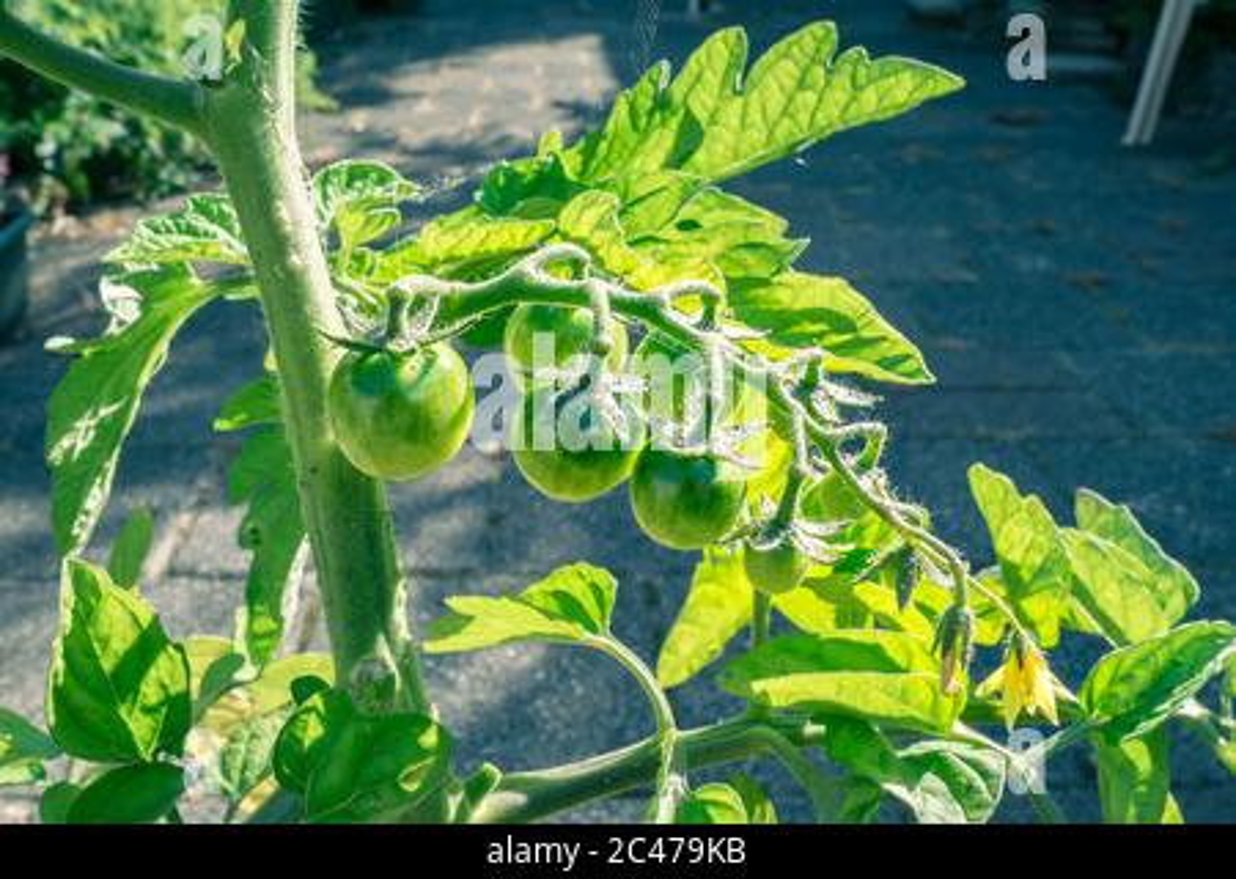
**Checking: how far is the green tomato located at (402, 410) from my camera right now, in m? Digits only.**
0.310

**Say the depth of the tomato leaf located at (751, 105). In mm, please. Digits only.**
359

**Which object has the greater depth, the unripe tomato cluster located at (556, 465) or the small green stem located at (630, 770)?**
small green stem

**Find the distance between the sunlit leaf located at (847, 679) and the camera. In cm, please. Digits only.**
34.7

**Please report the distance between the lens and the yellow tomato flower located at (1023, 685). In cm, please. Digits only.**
36.3

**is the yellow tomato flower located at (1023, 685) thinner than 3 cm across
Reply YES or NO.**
YES

